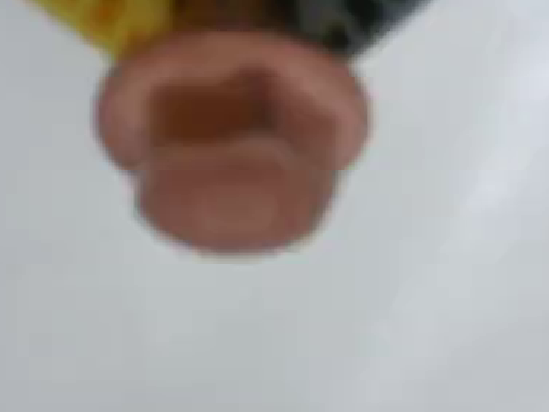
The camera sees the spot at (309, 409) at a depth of 0.244 m.
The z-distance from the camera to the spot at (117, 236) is 0.231 m.
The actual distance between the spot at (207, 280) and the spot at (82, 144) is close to 0.064 m.
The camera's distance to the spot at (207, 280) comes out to 0.234 m.
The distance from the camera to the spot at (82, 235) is 0.231 m.
